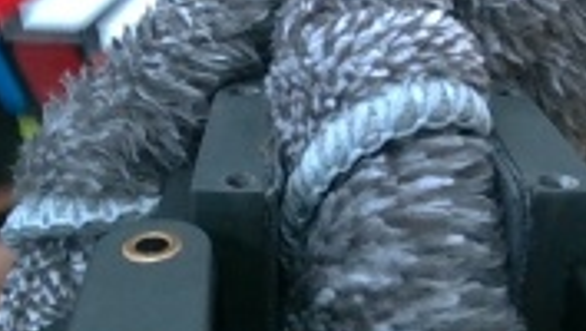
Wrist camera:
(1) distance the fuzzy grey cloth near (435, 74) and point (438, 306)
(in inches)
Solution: 1.0 inches
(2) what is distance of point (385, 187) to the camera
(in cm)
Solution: 7.5 centimeters
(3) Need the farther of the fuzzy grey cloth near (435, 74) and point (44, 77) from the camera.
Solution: point (44, 77)
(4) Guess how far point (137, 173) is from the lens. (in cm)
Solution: 8.5 centimeters
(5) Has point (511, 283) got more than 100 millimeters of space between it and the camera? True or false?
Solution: false
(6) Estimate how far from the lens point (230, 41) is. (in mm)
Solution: 85 millimeters
